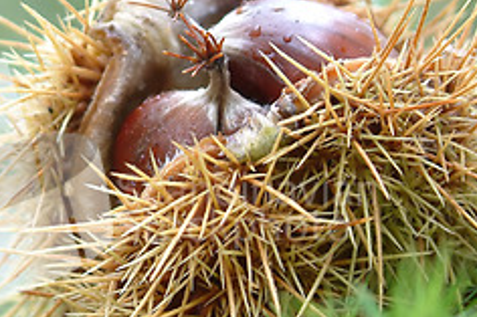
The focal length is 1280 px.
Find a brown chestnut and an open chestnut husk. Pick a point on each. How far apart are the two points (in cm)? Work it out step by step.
Brown chestnut: at (288, 41), depth ≈ 17.0 cm
Open chestnut husk: at (269, 148), depth ≈ 15.9 cm
Gap in the image plane ≈ 1.5 cm
Depth gap = 17.0 - 15.9 = 1.1 cm
Distance = sqrt(gap in the image plane^2 + depth gap^2) = sqrt(1.5^2 + 1.1^2) = 1.9 cm
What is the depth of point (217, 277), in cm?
15.9
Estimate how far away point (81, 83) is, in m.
0.182
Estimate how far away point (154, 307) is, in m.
0.159
